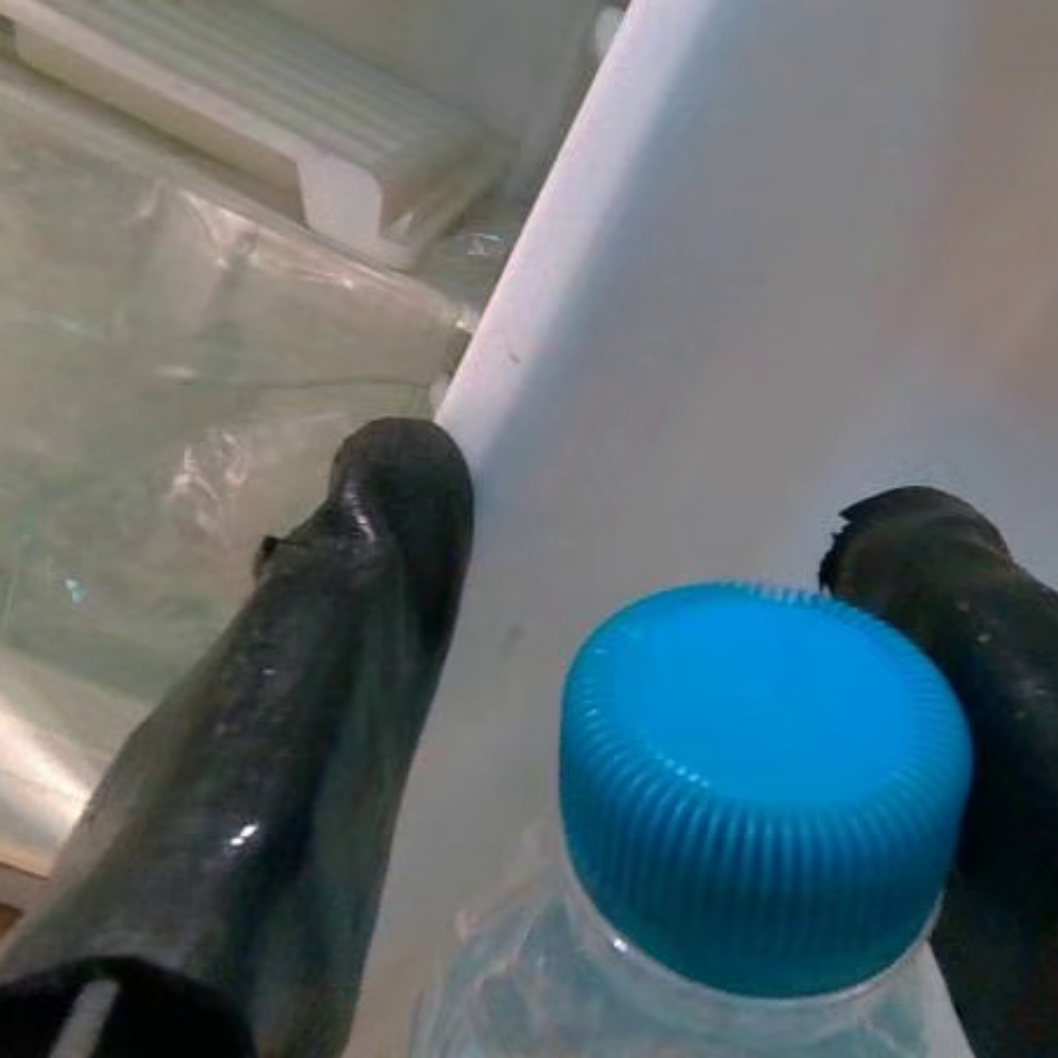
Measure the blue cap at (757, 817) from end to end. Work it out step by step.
Real span ≈ 2.8 cm
Edges: (736, 991), (786, 593)
Apparent span = √((786 - 736)² + (991 - 593)²) = 401 px
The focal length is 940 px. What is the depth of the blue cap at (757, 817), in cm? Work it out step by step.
Depth = focal length · real span / apparent span = 940 · 2.8 / 401 = 6.6 cm
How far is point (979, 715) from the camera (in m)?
0.067
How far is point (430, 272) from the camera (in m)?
0.300
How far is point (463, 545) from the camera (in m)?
0.089
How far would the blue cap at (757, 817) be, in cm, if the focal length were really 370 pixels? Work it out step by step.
Depth = focal length · real span / apparent span = 370 · 2.8 / 401 = 2.6 cm
